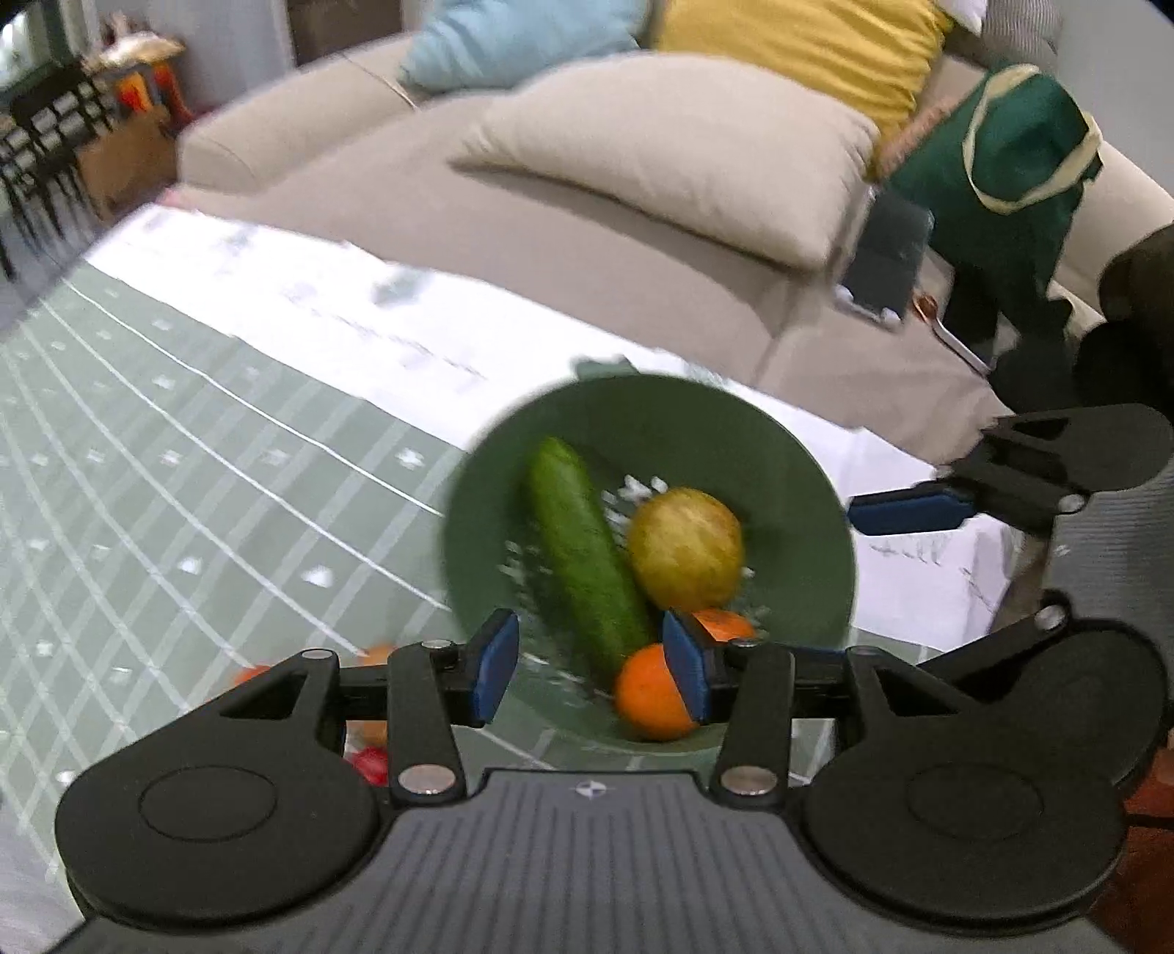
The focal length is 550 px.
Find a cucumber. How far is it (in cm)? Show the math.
Position in the image: (609, 617)
Edges: (554, 572), (618, 548)
Span in pixels = √((618 − 554)² + (572 − 548)²) = 68 px
Actual span ≈ 3.3 cm
Distance from the camera = focal length × actual span ÷ span in pixels = 550 × 3.3 ÷ 68 = 26.7 cm
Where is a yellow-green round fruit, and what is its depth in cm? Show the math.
Position in the image: (687, 551)
Edges: (631, 559), (742, 538)
Span in pixels = √((742 − 631)² + (559 − 538)²) = 113 px
Actual span ≈ 5.6 cm
Distance from the camera = focal length × actual span ÷ span in pixels = 550 × 5.6 ÷ 113 = 27.3 cm
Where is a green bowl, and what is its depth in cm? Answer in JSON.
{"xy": [637, 428], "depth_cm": 30.7}
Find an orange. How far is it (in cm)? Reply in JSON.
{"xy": [650, 704], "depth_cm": 21.2}
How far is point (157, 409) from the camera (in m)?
0.359
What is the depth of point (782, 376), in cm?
42.2
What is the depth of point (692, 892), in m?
0.041
